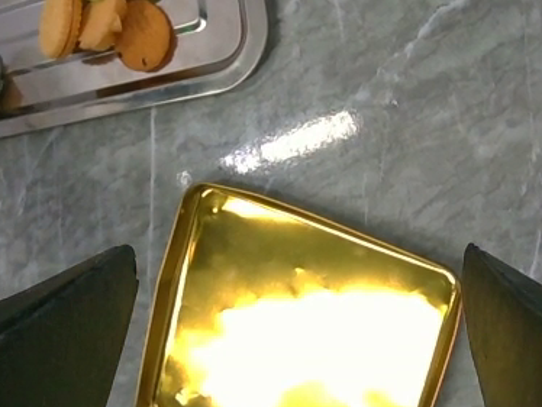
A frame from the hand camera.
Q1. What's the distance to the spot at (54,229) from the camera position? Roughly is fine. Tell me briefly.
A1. Roughly 41 centimeters from the viewpoint.

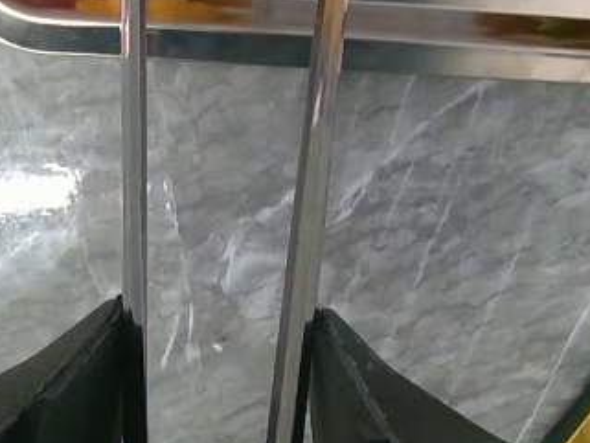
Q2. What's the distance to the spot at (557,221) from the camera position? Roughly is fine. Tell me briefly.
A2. Roughly 27 centimeters from the viewpoint.

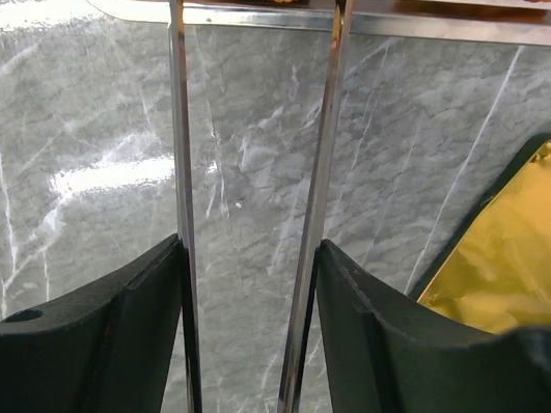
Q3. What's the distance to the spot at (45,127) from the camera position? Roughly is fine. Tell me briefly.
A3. Roughly 23 centimeters from the viewpoint.

